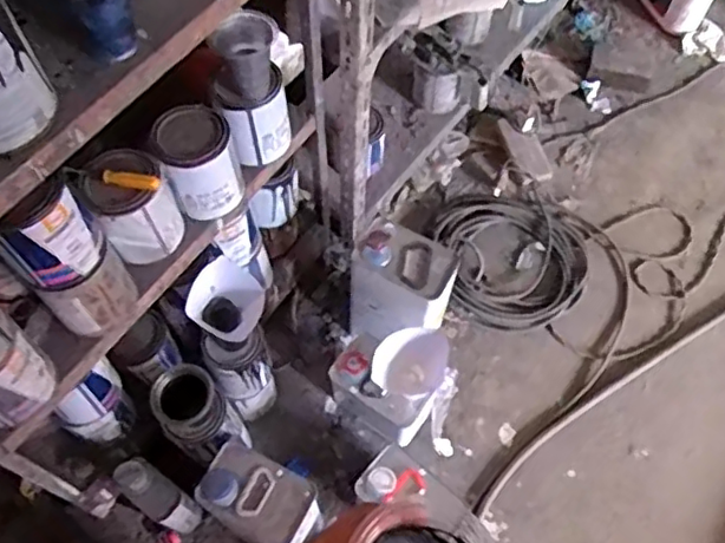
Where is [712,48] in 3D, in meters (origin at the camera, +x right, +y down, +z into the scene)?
(0.948, -0.603, 1.905)

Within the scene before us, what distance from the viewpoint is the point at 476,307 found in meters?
1.52

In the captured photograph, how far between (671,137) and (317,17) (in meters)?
1.14

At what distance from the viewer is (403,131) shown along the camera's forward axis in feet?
5.23

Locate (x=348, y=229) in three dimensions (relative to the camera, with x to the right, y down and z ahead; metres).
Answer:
(-0.030, -0.092, 1.535)

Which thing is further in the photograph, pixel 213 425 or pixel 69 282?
pixel 213 425

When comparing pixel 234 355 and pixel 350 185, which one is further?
pixel 350 185

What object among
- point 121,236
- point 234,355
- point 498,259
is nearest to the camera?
point 121,236

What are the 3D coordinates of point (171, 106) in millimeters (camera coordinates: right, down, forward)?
(-273, -236, 1008)

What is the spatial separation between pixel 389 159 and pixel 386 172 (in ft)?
0.10

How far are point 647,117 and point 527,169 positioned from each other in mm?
392

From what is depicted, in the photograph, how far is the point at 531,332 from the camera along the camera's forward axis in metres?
1.50

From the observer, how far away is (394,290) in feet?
4.19

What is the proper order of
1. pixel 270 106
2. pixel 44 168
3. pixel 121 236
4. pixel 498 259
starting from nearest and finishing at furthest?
1. pixel 44 168
2. pixel 121 236
3. pixel 270 106
4. pixel 498 259

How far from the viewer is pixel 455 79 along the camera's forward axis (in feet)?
5.19

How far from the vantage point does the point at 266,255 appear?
1.38m

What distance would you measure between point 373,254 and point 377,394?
25.5 cm

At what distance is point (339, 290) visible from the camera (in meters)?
1.57

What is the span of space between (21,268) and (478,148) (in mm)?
1207

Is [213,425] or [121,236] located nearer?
[121,236]

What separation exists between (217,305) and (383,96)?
738 millimetres

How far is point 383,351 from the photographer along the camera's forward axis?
3.869 ft

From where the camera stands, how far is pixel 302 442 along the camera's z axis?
4.656 feet
